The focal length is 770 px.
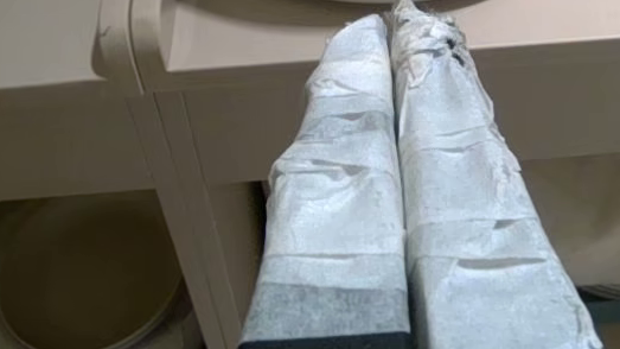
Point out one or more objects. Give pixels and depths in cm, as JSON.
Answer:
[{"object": "brown-grey plate", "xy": [87, 277], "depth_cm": 77.6}]

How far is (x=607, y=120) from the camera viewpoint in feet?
1.336

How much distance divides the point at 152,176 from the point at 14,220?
17.57 inches

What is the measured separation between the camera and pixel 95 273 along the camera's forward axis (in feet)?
2.553

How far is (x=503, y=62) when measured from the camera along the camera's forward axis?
370mm

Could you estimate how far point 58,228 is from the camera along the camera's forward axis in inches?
31.78

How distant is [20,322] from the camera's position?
0.746 metres

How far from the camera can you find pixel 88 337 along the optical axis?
0.736 meters

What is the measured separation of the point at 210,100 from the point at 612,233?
412 mm

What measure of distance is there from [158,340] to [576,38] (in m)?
0.503

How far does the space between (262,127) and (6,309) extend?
0.461m

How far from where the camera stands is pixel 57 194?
445mm

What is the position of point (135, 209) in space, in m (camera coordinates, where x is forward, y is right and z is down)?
(0.803, -0.180, 0.033)

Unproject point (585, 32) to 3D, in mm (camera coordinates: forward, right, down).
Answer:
(365, 136, -70)

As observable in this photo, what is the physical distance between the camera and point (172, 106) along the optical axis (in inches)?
15.16
